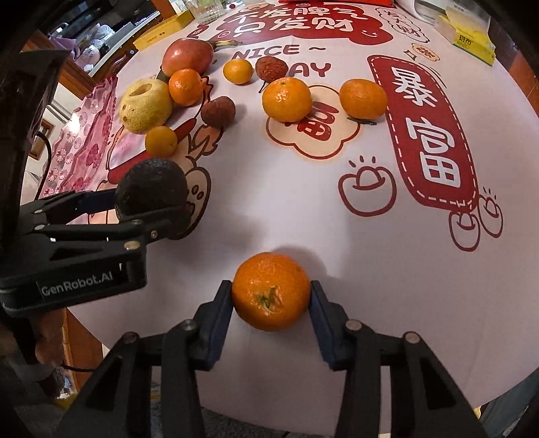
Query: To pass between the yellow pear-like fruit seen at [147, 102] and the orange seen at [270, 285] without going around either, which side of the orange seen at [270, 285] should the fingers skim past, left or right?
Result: Left.
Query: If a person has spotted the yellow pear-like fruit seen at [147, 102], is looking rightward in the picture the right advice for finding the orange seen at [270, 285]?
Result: Yes.
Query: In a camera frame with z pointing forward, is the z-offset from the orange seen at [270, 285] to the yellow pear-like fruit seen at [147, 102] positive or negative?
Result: Positive.
